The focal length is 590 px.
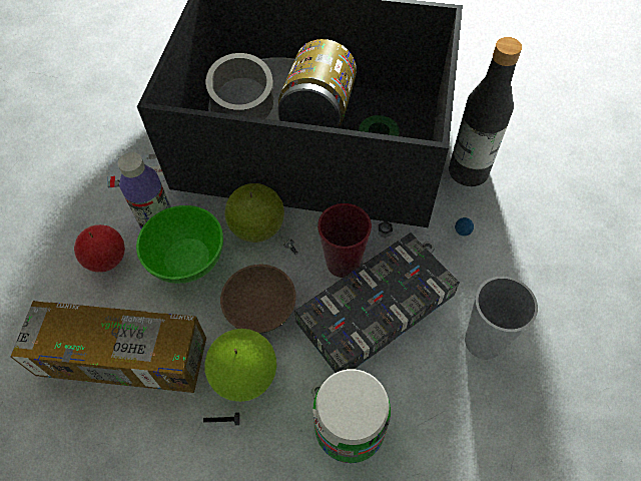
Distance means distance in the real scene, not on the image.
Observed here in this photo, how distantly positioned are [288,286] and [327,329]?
8.6 centimetres

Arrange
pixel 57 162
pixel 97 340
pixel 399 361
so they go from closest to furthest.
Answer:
pixel 97 340 < pixel 399 361 < pixel 57 162

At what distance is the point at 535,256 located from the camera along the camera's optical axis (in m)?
0.794

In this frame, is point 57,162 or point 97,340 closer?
point 97,340

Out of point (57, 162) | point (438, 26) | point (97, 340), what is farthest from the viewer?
point (57, 162)

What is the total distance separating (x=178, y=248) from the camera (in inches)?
31.68

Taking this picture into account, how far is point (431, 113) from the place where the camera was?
36.53 inches

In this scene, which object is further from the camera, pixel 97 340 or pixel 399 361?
pixel 399 361

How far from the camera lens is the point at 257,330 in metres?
0.729

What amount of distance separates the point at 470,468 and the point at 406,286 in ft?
0.723

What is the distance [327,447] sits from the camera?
2.063ft

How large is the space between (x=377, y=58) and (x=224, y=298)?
441 millimetres

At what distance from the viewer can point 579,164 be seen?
0.874m

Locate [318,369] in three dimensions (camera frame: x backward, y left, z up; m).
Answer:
(-0.716, 0.002, -0.158)

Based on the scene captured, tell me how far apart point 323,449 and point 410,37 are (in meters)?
0.584

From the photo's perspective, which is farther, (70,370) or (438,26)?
(438,26)

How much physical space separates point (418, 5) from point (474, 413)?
0.545 m

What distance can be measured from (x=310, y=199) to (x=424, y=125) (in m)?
0.236

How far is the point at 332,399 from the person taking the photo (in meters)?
0.601

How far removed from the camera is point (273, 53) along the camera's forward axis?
3.066 ft

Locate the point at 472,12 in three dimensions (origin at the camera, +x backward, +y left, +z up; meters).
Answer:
(-1.058, -0.275, 0.412)

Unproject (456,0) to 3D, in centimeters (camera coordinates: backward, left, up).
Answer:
(-107.7, -25.0, 44.2)

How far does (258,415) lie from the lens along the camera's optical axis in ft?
2.258
